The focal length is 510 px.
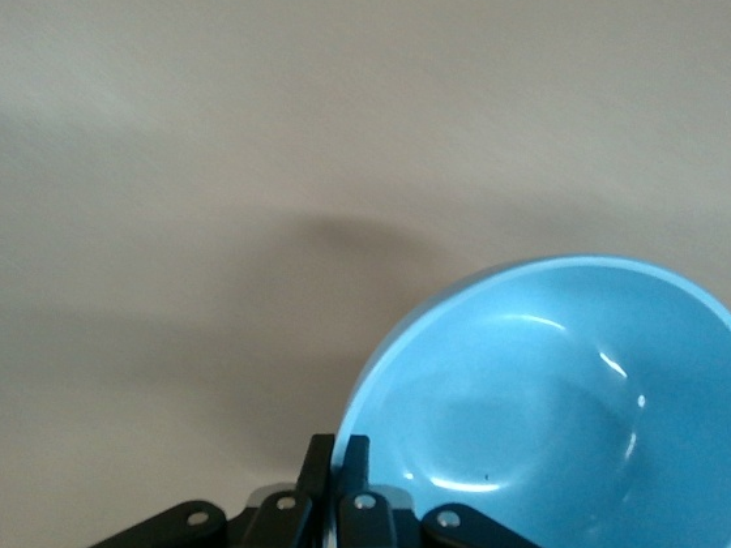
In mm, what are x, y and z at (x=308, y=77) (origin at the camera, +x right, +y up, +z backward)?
(-24, 85, -221)

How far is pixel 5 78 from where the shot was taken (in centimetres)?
21.0

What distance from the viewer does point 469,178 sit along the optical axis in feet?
0.779

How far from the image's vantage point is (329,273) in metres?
0.240

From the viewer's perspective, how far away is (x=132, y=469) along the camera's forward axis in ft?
0.825

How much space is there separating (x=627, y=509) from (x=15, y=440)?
0.272 m

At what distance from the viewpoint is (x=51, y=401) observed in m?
0.240

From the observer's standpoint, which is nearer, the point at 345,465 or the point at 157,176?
the point at 345,465

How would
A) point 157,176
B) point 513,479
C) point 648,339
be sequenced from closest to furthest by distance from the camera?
point 648,339, point 513,479, point 157,176

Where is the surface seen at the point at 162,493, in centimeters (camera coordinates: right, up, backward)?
(-10.5, -11.4, -25.6)

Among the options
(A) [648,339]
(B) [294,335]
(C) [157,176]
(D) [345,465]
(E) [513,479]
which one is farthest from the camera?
(B) [294,335]

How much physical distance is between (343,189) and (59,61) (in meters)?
0.128

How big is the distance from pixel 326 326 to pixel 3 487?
0.592 ft

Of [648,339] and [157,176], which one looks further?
[157,176]

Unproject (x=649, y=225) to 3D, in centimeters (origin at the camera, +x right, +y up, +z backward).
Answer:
(14.2, 2.4, -25.1)

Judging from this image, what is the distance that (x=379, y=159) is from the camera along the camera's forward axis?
0.760 feet

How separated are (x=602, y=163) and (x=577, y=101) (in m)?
0.032

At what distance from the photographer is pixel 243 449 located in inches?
10.05

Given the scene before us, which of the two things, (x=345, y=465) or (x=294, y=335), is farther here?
(x=294, y=335)

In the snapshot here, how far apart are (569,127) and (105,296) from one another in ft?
0.752

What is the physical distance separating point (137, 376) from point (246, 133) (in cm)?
12.6

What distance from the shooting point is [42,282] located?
0.748 feet

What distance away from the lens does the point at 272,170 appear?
0.747ft
